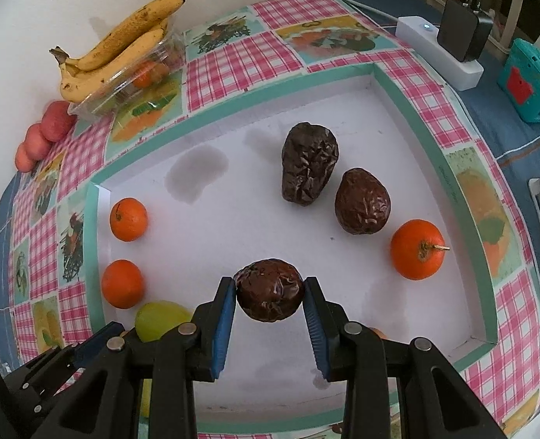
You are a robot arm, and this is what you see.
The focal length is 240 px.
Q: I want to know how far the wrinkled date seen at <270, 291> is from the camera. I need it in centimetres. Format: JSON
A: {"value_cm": 10.6}
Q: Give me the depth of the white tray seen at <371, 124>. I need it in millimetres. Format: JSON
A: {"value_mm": 169}
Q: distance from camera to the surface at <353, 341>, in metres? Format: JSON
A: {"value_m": 0.068}
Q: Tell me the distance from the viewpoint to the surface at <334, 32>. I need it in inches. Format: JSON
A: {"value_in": 8.5}
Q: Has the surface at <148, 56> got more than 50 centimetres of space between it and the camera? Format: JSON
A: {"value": false}
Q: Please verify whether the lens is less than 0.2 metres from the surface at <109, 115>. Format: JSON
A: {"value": false}
